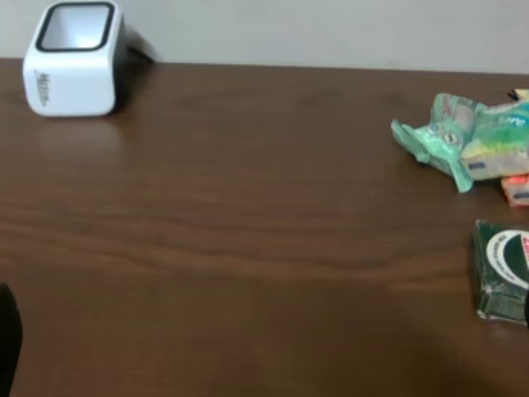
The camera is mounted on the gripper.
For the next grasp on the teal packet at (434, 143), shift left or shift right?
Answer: Right for the teal packet at (434, 143).
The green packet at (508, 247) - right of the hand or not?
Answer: Yes
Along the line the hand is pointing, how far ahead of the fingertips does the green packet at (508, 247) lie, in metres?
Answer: 0.187 m along the approach axis.
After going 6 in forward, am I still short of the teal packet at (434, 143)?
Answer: Yes
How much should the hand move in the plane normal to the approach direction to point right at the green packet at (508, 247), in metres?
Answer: Go 0.156 m to the right and 0.125 m down.
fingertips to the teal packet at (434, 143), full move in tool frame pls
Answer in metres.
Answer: Using the gripper's own axes, the move from the fingertips to the teal packet at (434, 143) is 0.144 m to the right, 0.108 m down and 0.308 m forward.
